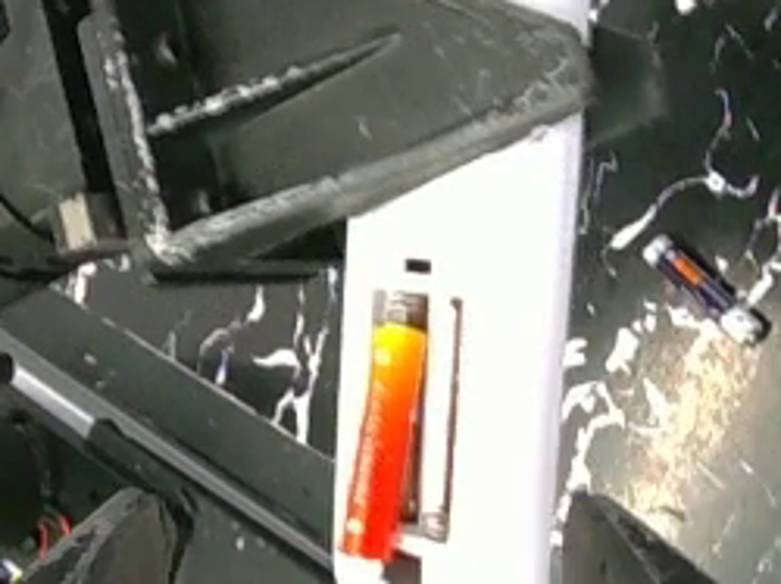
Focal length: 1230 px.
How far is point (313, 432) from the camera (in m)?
0.473
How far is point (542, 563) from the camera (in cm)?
22.2
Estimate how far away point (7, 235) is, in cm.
27.2
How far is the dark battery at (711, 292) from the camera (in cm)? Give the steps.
True size ≈ 4.6 cm
Edges: (653, 239), (761, 338)
Size in pixels = sqrt((761 - 653)^2 + (338 - 239)^2) = 147 px
Distance from the camera = focal length * true size / size in pixels = 1230 * 4.6 / 147 = 38.5 cm
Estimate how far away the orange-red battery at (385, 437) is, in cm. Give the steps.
True size ≈ 4.8 cm
Edges: (367, 556), (409, 294)
Size in pixels = sqrt((409 - 367)^2 + (556 - 294)^2) = 265 px
Distance from the camera = focal length * true size / size in pixels = 1230 * 4.8 / 265 = 22.3 cm
